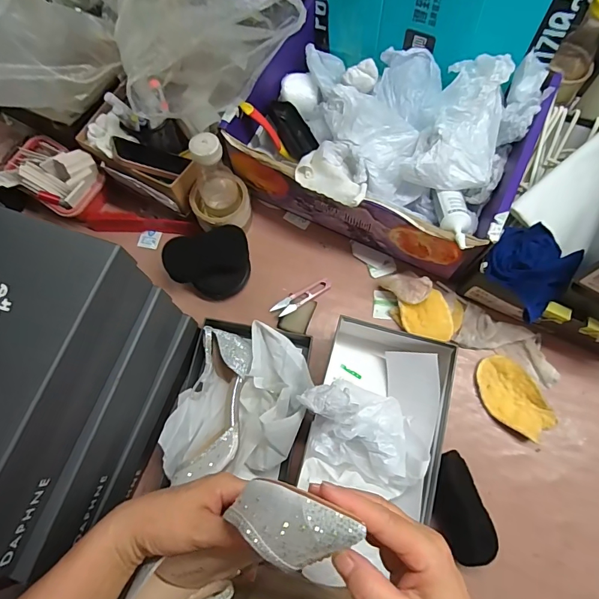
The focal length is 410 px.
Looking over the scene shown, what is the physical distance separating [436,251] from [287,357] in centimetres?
26.5

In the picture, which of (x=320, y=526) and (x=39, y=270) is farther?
(x=39, y=270)

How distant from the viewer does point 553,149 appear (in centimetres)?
62.4

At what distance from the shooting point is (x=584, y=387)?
0.583 metres

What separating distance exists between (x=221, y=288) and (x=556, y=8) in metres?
0.578

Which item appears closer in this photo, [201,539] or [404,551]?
[404,551]

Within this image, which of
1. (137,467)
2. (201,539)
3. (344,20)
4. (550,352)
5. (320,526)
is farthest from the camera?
(344,20)

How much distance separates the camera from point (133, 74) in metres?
0.511

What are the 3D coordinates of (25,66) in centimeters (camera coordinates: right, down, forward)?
(-38.9, -33.0, 57.9)

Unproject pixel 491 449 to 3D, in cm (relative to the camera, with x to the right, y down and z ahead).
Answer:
(26.8, 20.9, 56.7)

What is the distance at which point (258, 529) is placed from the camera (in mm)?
272

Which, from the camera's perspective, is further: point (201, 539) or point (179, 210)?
point (179, 210)

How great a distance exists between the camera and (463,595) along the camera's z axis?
0.253m

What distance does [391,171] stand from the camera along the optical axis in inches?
22.28

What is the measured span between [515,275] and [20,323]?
1.814 ft

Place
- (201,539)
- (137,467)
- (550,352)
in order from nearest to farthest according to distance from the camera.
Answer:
(201,539) < (137,467) < (550,352)

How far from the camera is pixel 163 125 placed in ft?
2.146

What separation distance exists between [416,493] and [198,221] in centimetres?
49.2

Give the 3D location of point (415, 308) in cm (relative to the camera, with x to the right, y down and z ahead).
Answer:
(17.1, 1.3, 60.1)

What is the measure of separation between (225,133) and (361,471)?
482mm

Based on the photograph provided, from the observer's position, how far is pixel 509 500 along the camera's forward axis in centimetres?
54.5

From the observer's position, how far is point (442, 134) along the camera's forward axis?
1.701ft

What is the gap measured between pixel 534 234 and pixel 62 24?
73.7 cm
